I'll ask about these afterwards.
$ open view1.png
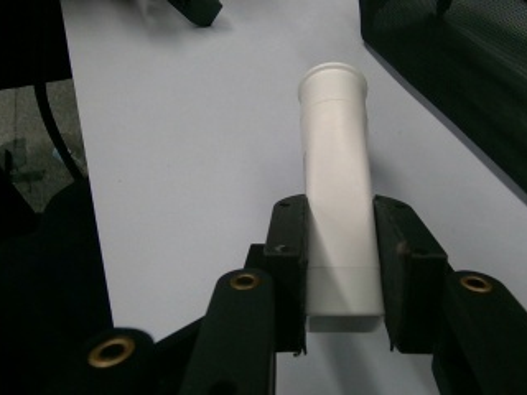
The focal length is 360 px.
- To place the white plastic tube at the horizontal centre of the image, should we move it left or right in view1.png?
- left
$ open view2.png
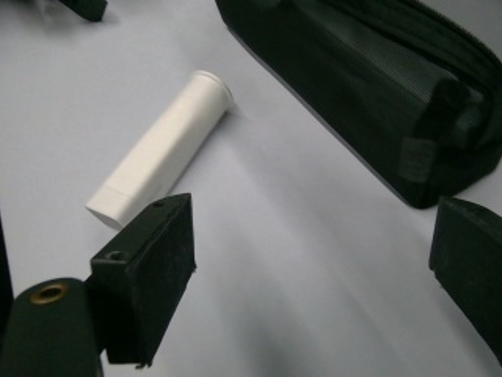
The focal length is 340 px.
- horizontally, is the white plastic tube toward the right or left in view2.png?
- left
